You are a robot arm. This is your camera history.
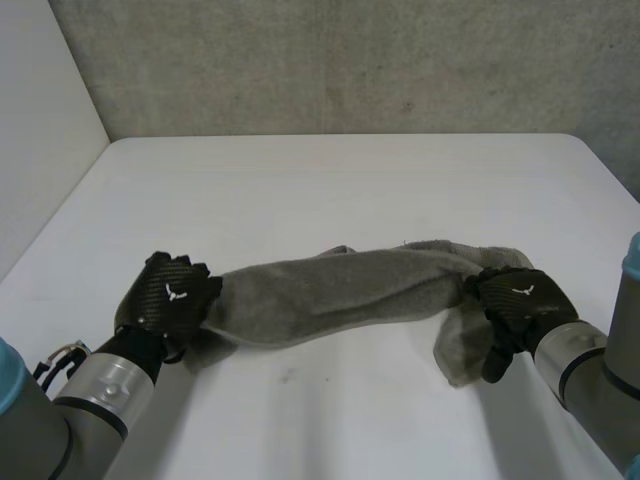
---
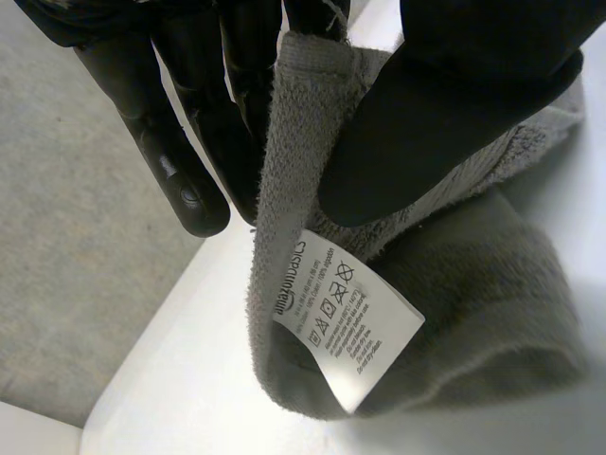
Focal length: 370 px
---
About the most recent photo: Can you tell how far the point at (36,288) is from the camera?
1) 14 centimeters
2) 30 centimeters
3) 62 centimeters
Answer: 3
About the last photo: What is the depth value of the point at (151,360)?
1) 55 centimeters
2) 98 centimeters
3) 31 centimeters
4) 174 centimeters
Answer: 1
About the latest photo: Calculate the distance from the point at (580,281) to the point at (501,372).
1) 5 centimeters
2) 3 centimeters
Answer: 1
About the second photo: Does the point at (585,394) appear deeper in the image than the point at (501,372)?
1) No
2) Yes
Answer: 1
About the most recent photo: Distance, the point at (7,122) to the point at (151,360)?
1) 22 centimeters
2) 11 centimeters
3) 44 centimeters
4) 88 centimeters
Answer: 3
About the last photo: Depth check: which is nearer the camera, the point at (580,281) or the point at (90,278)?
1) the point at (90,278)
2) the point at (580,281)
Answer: 2
